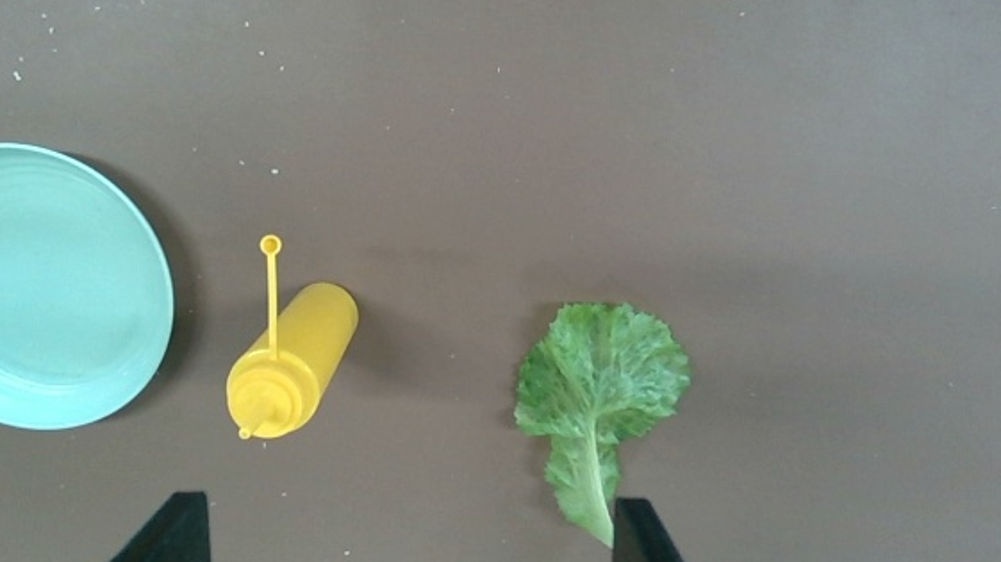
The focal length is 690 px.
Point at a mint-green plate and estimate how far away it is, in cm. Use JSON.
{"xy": [33, 286], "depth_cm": 48.1}
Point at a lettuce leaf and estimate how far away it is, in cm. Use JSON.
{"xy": [603, 379], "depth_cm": 47.7}
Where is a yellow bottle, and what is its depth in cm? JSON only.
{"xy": [277, 382], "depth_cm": 34.0}
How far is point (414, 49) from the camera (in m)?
0.45
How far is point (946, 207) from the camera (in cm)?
46.9
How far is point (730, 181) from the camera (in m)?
0.47
